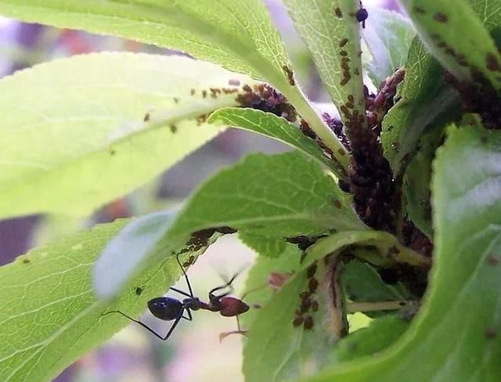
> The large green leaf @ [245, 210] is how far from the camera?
7.6 cm
